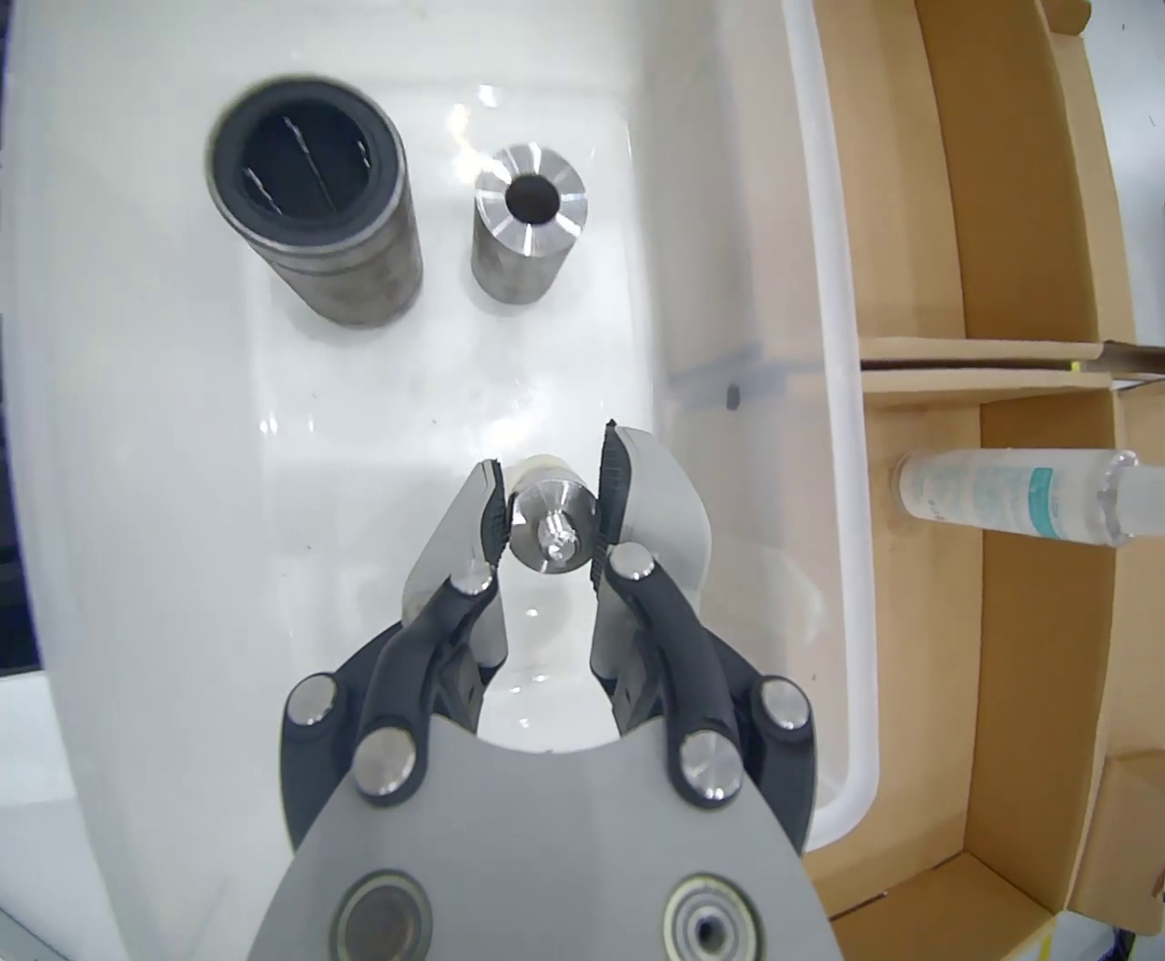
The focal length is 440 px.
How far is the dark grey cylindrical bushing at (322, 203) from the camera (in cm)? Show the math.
Physical size ≈ 5.0 cm
Endpoints: (263, 258), (398, 134)
Size in the image = √((398 − 263)² + (258 − 134)²) = 183 px
Distance = focal length × physical size / size in the image = 440 × 5.0 / 183 = 12.0 cm
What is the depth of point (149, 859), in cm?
15.8
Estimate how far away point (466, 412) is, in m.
0.19
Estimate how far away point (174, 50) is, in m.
0.15
